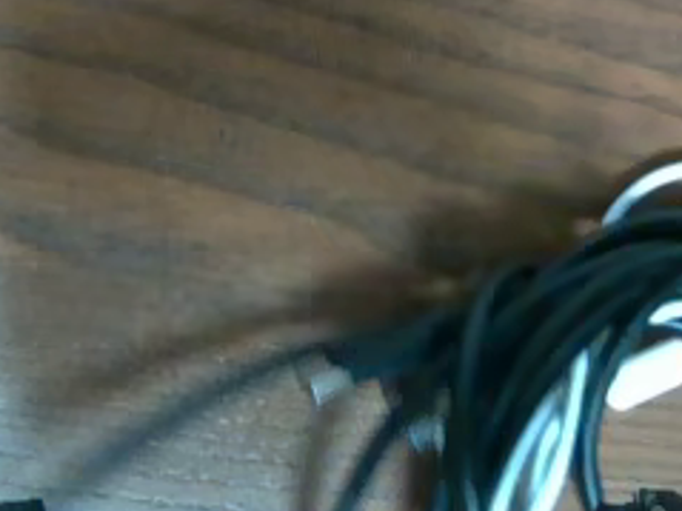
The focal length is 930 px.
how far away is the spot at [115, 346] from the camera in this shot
The spot at [115, 346] sits about 0.175 m away.
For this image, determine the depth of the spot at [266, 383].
It's about 0.181 m away.
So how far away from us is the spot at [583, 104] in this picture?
0.196 m or so.
